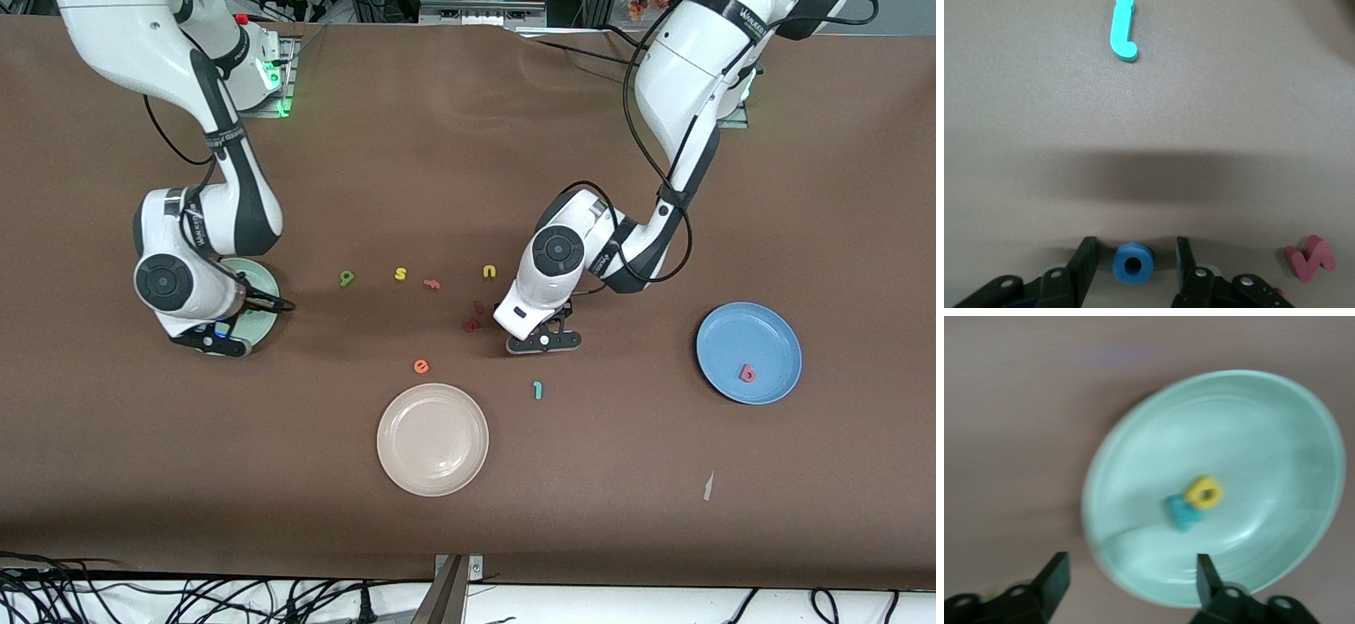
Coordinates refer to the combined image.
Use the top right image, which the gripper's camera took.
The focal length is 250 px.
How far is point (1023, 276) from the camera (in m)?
0.16
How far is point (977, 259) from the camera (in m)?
0.15
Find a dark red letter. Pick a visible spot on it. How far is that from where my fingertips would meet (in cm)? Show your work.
Where the fingertips would meet: pixel (1135, 250), depth: about 16.4 cm
Dark red letter: pixel (1311, 259), depth: about 15.0 cm
Forward = object depth - fingertip depth = 15.0 - 16.4 = -1.4 cm
Right of the fingertips: about 10.8 cm
Down from the fingertips: about 0.0 cm
Straight-line distance = sqrt(forward^2 + right^2 + down^2) = sqrt((-1.4)^2 + 10.8^2 + 0.0^2) = 10.9 cm
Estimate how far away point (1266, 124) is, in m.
0.15
